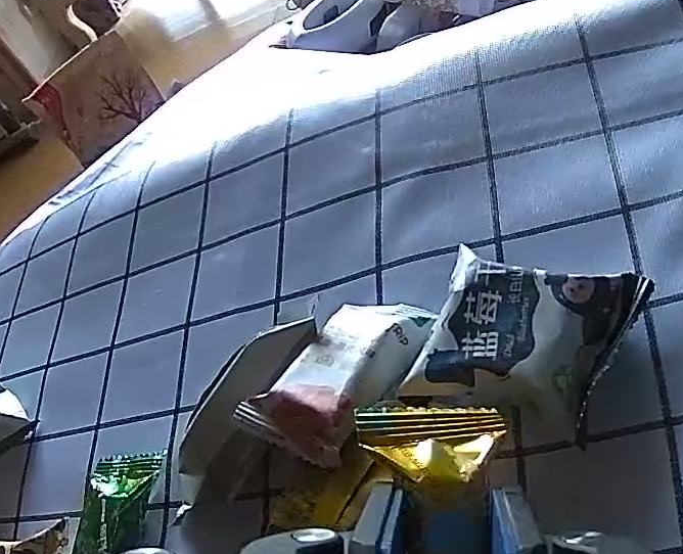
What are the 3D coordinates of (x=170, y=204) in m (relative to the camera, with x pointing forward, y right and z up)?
(0.324, -0.074, 0.031)

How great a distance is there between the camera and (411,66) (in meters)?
0.29

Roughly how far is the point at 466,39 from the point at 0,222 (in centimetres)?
199.5

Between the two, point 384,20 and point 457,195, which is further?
point 384,20

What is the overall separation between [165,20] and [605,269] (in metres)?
2.61

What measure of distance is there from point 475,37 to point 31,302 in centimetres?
23.4

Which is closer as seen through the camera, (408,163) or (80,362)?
(408,163)

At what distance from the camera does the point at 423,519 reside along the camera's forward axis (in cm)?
12.9

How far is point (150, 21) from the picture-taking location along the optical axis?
2.56 metres

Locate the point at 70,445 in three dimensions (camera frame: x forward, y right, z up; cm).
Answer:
(27.9, -10.6, -6.3)

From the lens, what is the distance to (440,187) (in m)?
0.25

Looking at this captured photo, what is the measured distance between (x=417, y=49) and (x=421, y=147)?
0.187 feet

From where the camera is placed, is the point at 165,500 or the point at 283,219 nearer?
the point at 165,500

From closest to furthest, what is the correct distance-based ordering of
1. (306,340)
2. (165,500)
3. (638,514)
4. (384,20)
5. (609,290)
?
(638,514) → (609,290) → (306,340) → (165,500) → (384,20)

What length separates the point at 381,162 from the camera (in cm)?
27.1

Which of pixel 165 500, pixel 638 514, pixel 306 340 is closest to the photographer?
pixel 638 514

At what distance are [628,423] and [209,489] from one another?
11.6 centimetres

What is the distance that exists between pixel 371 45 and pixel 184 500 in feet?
1.83

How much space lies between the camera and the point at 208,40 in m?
2.26

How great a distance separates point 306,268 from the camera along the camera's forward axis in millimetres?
264

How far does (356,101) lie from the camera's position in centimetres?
29.4

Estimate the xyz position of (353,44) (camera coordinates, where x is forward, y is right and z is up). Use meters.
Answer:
(0.697, 0.007, 0.217)

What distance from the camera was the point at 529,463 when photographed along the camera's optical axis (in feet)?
0.62
